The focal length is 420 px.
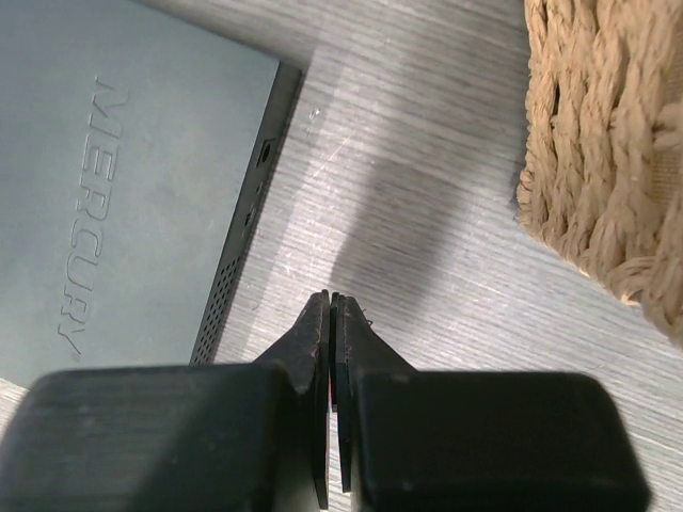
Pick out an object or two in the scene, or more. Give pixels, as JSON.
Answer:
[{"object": "woven basket", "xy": [608, 160]}]

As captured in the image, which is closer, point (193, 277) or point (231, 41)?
point (231, 41)

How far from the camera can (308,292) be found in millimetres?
169

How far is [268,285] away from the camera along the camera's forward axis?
0.171m

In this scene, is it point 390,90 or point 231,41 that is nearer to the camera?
point 231,41

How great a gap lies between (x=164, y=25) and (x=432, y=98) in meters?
0.086

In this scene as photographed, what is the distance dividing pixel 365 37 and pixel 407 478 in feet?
0.458

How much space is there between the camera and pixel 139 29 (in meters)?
0.124

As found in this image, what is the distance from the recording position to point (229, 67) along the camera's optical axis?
12.3 centimetres

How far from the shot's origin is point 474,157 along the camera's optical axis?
0.144 m

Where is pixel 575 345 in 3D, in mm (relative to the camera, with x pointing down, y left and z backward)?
(34, -89, -158)

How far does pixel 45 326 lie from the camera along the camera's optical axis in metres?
0.163

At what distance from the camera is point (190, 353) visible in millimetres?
157

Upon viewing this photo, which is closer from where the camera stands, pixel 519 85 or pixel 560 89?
pixel 560 89

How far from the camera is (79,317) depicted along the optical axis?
160mm

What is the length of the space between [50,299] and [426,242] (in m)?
0.145

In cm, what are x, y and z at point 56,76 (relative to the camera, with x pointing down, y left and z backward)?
(-5.7, 9.2, -13.2)

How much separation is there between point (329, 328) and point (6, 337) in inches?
5.72
